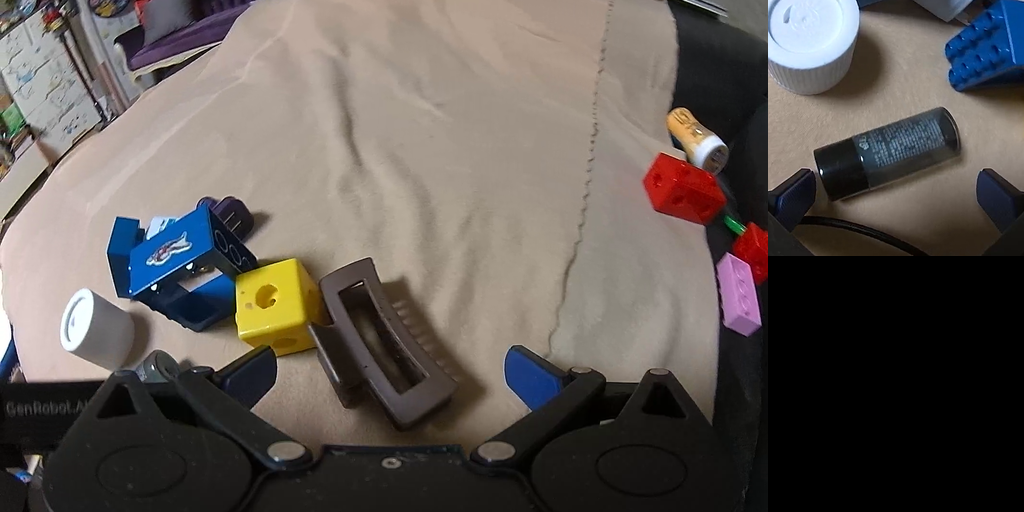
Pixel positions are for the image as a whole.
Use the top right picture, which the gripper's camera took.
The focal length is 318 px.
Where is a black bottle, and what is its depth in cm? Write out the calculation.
Pixel: (887, 153)
Endpoints: (820, 177), (958, 130)
Apparent size = √((958 - 820)² + (177 - 130)²) = 146 px
Actual size ≈ 6.8 cm
Distance = focal length · actual size / apparent size = 318 · 6.8 / 146 = 14.8 cm
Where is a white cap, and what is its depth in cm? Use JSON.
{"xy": [806, 32], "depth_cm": 12.8}
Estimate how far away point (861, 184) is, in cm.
14.0
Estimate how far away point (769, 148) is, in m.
0.153
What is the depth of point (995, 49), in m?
0.135
